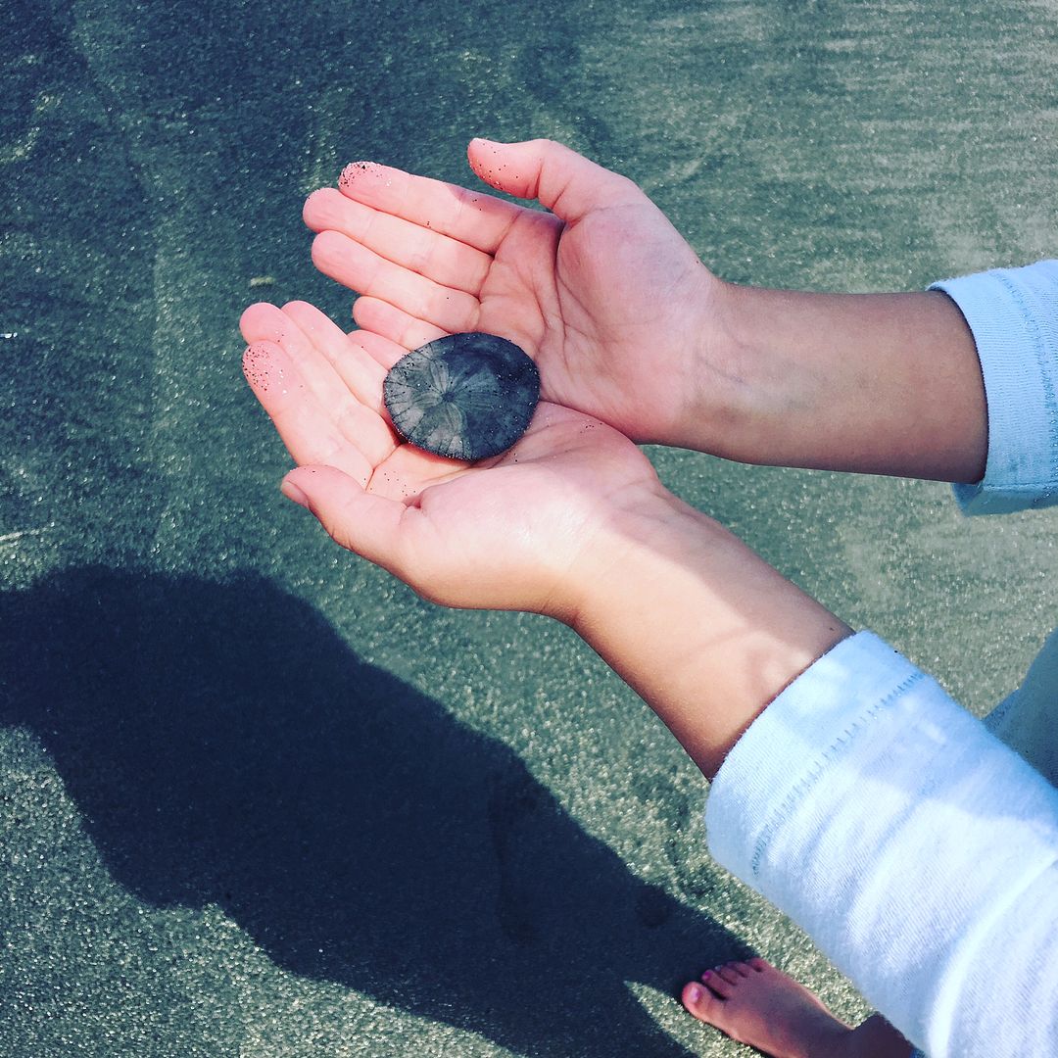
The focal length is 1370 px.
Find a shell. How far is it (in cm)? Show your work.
Location: (463, 395)
Opposite edges: (386, 404), (539, 387)
Span in the image = √((539 - 386)² + (404 - 387)²) = 154 px
Actual span ≈ 6.0 cm
Distance = focal length × actual span / span in the image = 1370 × 6.0 / 154 = 53.4 cm
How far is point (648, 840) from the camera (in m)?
0.592
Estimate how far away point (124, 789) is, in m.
0.583
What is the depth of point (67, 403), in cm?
63.8
